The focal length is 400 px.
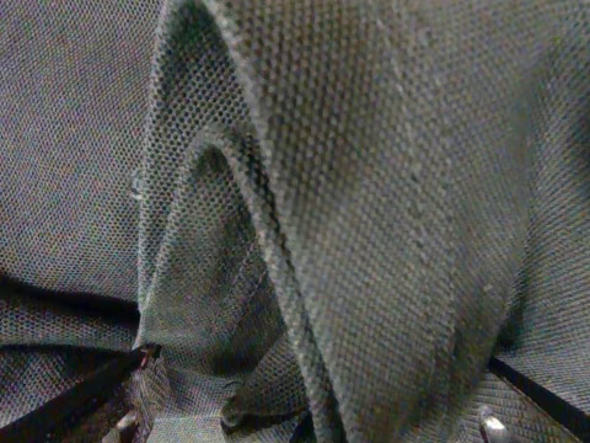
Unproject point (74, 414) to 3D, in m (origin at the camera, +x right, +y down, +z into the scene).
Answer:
(-0.034, 0.030, 0.062)

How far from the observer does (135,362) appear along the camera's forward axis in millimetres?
83

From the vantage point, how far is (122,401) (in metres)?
0.076

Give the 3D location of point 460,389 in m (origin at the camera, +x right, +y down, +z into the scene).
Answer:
(0.036, 0.036, 0.084)

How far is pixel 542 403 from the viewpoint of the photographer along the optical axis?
0.210 ft

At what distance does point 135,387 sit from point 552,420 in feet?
0.248

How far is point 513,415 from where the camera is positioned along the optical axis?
0.232 feet

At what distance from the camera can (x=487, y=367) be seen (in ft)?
0.272

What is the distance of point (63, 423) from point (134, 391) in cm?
2.2

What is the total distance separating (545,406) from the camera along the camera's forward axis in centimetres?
6.3

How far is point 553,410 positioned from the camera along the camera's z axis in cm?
6.2

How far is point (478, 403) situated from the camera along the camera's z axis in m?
0.084

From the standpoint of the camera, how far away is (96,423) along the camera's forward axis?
0.068 metres

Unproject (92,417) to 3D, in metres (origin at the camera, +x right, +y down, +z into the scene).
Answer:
(-0.033, 0.032, 0.067)
